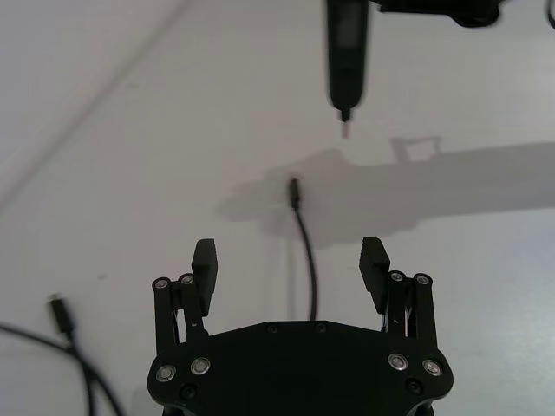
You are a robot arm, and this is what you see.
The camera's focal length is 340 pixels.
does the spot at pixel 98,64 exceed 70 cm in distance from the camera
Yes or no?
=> No.
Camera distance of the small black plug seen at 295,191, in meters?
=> 0.308 m.
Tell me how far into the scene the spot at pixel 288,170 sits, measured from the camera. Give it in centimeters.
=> 32.9 cm.
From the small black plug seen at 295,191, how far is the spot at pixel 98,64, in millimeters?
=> 360 mm.
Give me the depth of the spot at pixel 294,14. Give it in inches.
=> 24.5 in.
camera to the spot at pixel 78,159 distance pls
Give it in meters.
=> 0.379 m.
